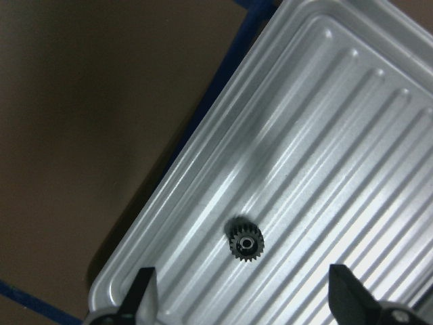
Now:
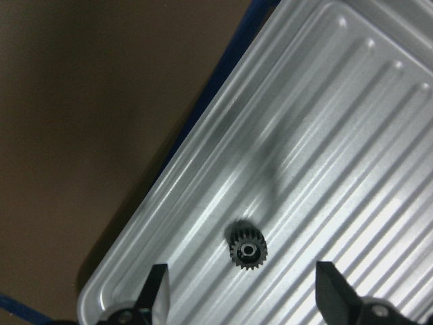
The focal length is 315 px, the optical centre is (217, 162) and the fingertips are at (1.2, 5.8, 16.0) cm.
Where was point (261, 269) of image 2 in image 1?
[259, 260]
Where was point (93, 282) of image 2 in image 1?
[103, 276]
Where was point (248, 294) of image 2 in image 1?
[247, 285]
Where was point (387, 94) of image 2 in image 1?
[370, 99]
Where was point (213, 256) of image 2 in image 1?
[214, 250]
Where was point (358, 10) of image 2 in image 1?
[342, 23]
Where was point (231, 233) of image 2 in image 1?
[230, 228]
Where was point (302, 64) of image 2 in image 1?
[293, 72]
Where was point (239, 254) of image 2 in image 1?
[238, 247]
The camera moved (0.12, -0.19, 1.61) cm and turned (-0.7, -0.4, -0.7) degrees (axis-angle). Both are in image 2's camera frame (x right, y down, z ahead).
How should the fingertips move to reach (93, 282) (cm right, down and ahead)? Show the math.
In image 1: (103, 276)
Lens distortion: small
With the camera's turn undone = (103, 276) rotated by (0.7, 0.4, 0.7) degrees = (105, 270)
Parallax in x = 105 - 93 = 12 px
Pixels from centre = 105 - 217 = -112 px
Depth = (focal length * move right - pixels from centre * move ahead) / parallax = (315 * 0.12 - (-112) * 1.61) / 12 = (37.8 - (-180.32)) / 12 = 218.12 / 12 = 18.2 cm
Right of the camera = (x - centre x) * depth / focal length = (93 - 217) * 18.2 / 315 = -7.2 cm
Down from the camera = (y - centre y) * depth / focal length = (282 - 162) * 18.2 / 315 = 6.9 cm
From the fingertips = (right, down, depth) - fingertips = (-7.2, 6.9, 18.2) - (1.2, 5.8, 16.0) = (-8.4, 1.1, 2.2) cm
Would closing now pinch that exact spot? no
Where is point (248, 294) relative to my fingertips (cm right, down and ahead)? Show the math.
In image 1: (247, 285)
Lens distortion: small
With the camera's turn undone = (247, 285) rotated by (0.7, 0.4, 0.7) degrees = (248, 281)
Parallax in y = 281 - 294 = -13 px
Pixels from centre = 281 - 162 = 119 px
Depth = (focal length * move down - pixels from centre * move ahead) / parallax = (315 * (-0.19) - 119 * 1.61) / (-13) = (-59.85 - 191.59) / (-13) = -251.44 / (-13) = 19.3 cm
Right of the camera = (x - centre x) * depth / focal length = (248 - 217) * 19.3 / 315 = 1.9 cm
Down from the camera = (y - centre y) * depth / focal length = (294 - 162) * 19.3 / 315 = 8.1 cm
From the fingertips = (right, down, depth) - fingertips = (1.9, 8.1, 19.3) - (1.2, 5.8, 16.0) = (0.7, 2.3, 3.3) cm
Would closing now pinch that exact spot? no
